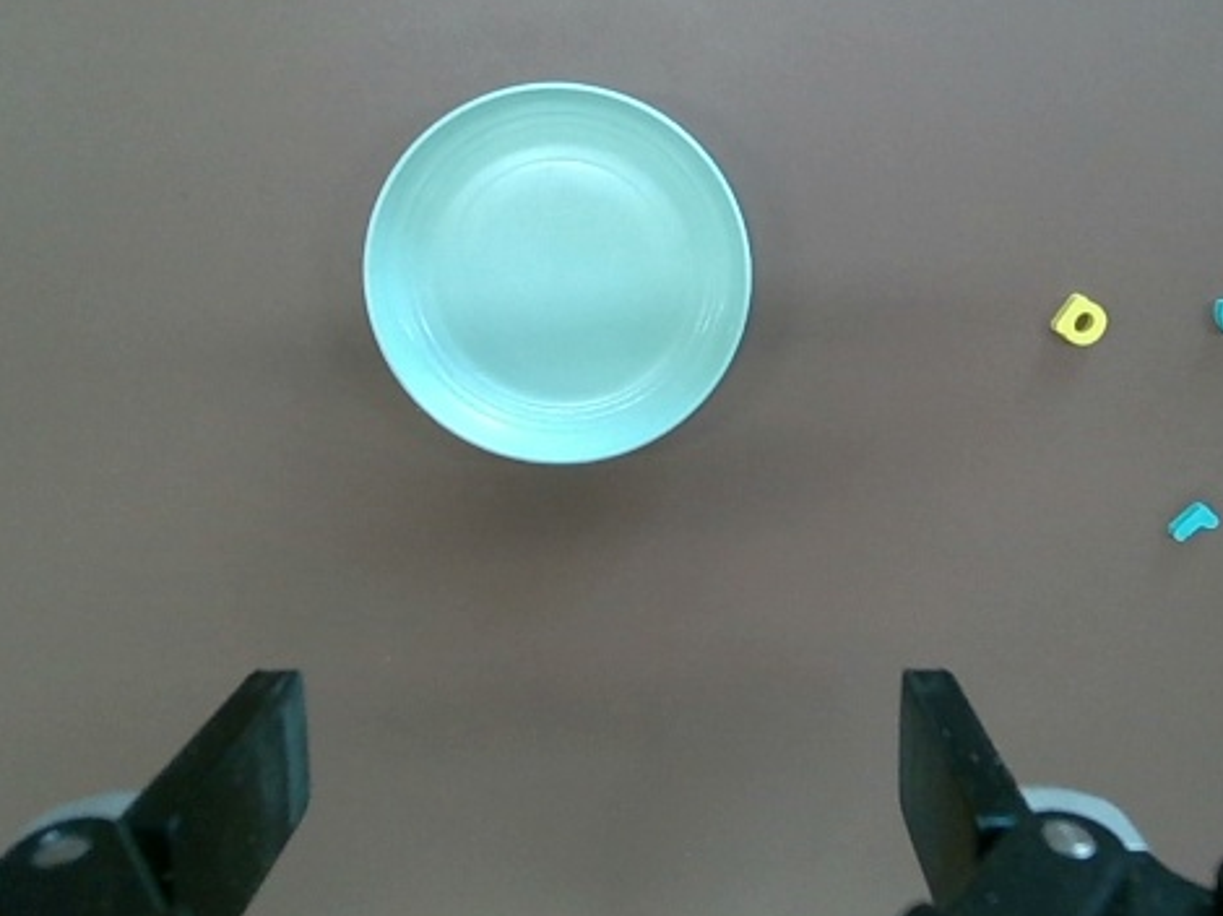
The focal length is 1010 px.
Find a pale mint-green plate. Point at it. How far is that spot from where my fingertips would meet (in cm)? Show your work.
Where the fingertips would meet: pixel (605, 691), depth ≈ 16.4 cm
Pale mint-green plate: pixel (560, 266), depth ≈ 53.4 cm
Ahead = object depth - fingertip depth = 53.4 - 16.4 = 37.0 cm
Right of the fingertips ≈ -4.7 cm
Down from the fingertips ≈ -8.5 cm
Total distance = √(ahead² + right² + down²) = √(37.0² + (-4.7)² + (-8.5)²) = 38.3 cm
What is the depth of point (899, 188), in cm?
54.1
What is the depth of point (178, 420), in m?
0.55
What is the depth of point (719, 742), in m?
0.59
